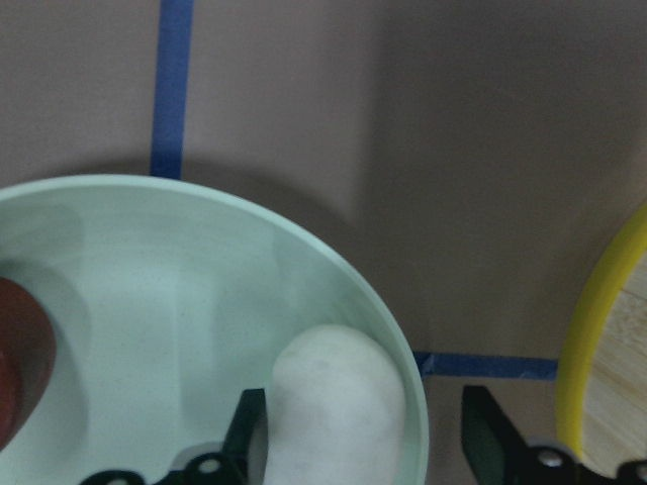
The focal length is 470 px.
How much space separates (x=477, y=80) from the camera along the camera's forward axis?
0.545ft

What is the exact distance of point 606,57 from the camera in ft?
0.56

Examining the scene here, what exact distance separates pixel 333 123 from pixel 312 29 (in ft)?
0.10

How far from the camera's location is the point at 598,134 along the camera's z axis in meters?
0.18

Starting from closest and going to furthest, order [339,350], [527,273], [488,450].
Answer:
[488,450], [339,350], [527,273]

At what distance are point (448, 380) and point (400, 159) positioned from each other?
0.09 m

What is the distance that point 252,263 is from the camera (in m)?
0.16

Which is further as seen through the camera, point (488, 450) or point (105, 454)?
point (105, 454)

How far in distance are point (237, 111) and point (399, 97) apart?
0.06 metres

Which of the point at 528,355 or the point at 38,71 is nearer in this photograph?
the point at 38,71

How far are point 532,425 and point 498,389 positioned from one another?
0.03 metres

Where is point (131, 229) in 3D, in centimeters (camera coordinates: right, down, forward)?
(-6.2, -0.5, 14.9)

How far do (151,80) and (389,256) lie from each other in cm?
10.2

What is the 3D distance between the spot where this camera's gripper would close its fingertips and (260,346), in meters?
0.04

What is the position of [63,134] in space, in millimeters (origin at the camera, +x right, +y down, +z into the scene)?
(-84, -35, 150)

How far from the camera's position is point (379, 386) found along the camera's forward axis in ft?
0.49

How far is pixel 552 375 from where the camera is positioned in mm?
201

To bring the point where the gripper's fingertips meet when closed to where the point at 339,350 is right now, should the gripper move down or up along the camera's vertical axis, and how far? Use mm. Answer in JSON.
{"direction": "up", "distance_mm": 23}

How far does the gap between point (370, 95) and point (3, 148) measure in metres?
0.12

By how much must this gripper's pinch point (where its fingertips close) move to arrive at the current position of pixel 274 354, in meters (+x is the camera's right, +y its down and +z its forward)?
(-0.031, -0.017, 0.012)

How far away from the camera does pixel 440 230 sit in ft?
0.58

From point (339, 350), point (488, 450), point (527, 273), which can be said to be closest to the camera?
point (488, 450)

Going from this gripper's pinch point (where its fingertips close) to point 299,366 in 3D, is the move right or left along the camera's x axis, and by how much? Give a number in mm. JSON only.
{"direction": "left", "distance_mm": 21}

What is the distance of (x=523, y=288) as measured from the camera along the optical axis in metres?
0.19

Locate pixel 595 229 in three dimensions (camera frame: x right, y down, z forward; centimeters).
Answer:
(10.8, -0.6, 18.7)

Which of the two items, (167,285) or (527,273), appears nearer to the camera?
(167,285)

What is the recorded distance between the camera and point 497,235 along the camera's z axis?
0.18 meters
